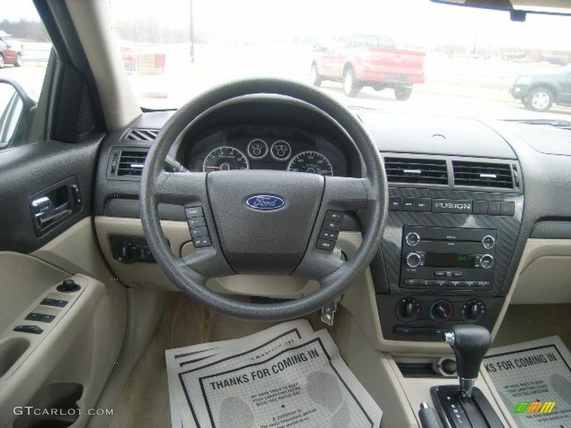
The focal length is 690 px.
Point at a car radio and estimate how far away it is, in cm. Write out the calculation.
Position in the image: (447, 258)
Edges: (401, 258), (494, 258)
Size in the image = 494 − 401 = 93 px
Physical size ≈ 18.0 cm
Distance from the camera = focal length × physical size ÷ size in the image = 690 × 18.0 ÷ 93 = 133.5 cm
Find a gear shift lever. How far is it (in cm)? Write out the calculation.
Position in the image: (468, 353)
Edges: (467, 398), (469, 324)
Size in the image = √((469 − 467)² + (398 − 324)²) = 74 px
Physical size ≈ 13.4 cm
Distance from the camera = focal length × physical size ÷ size in the image = 690 × 13.4 ÷ 74 = 124.9 cm
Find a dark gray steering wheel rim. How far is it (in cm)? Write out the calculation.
Position in the image: (327, 282)
Edges: (140, 198), (385, 205)
Size in the image = √((385 − 140)² + (205 − 198)²) = 245 px
Physical size ≈ 39.0 cm
Distance from the camera = focal length × physical size ÷ size in the image = 690 × 39.0 ÷ 245 = 109.8 cm
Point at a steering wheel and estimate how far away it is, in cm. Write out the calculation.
Position in the image: (255, 224)
Edges: (140, 205), (385, 217)
Size in the image = √((385 − 140)² + (217 − 205)²) = 245 px
Physical size ≈ 39.7 cm
Distance from the camera = focal length × physical size ÷ size in the image = 690 × 39.7 ÷ 245 = 111.8 cm
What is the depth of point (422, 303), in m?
1.357
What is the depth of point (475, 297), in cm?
136.1
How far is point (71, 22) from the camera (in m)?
1.304
